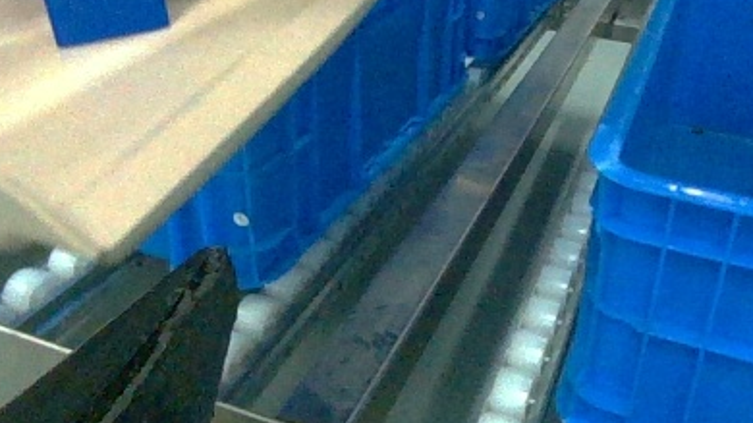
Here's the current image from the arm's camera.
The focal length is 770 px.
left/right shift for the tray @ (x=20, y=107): 210 mm left.
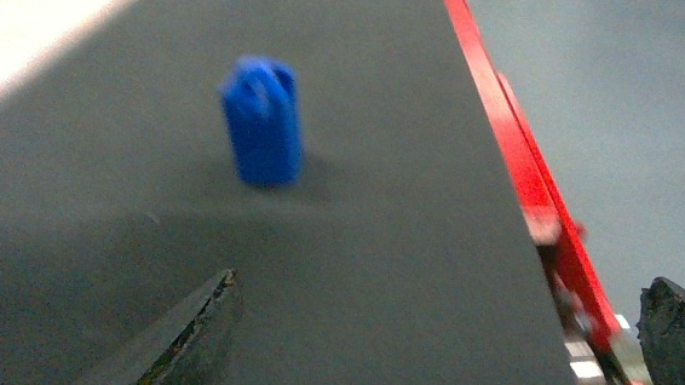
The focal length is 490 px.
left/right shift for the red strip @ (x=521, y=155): 103 mm right.
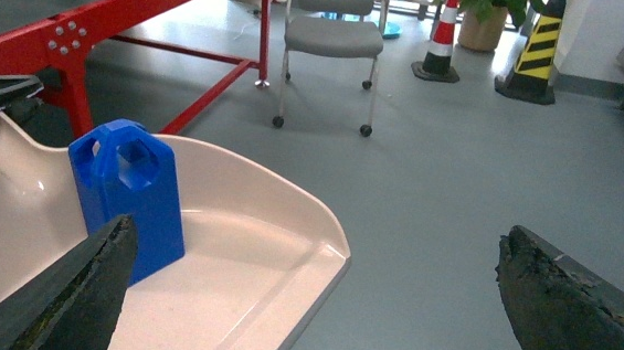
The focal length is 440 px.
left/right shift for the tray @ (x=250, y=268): 29 mm left.
